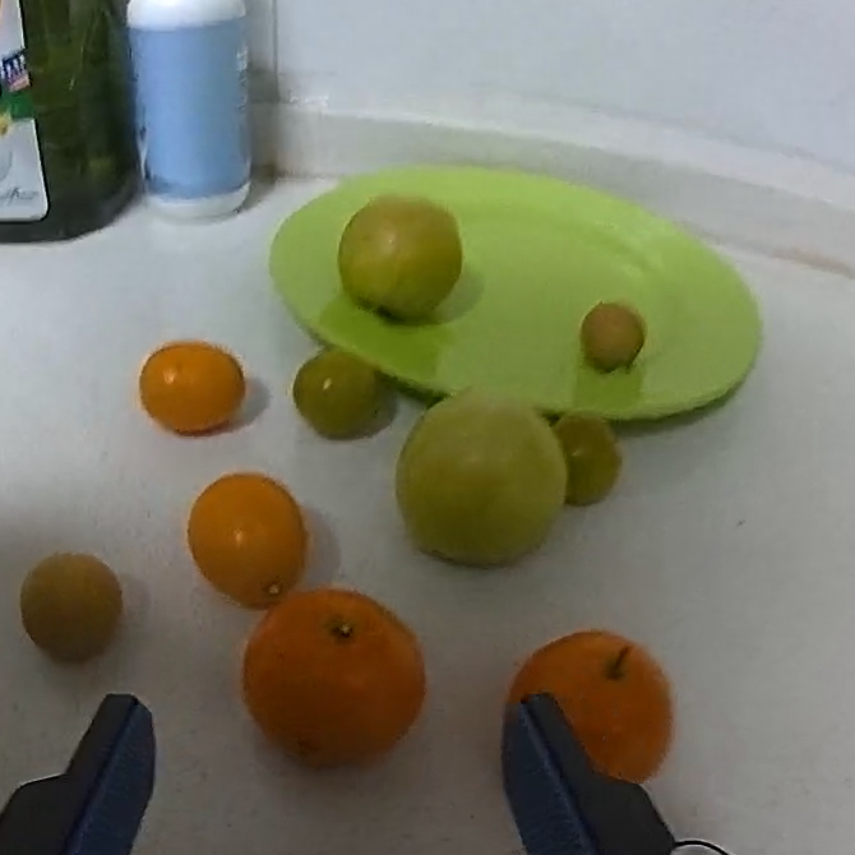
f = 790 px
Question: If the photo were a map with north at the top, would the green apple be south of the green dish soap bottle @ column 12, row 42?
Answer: yes

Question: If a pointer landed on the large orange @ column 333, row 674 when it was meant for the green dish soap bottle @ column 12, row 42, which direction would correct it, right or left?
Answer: left

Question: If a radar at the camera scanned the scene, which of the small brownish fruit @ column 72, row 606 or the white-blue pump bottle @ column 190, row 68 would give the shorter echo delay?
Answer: the small brownish fruit

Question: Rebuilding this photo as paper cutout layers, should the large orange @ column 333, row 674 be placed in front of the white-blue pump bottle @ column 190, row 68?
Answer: yes

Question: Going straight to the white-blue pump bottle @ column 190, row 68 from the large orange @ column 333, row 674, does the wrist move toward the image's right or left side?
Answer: left

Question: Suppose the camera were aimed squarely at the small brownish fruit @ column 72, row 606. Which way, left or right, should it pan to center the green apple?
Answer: right

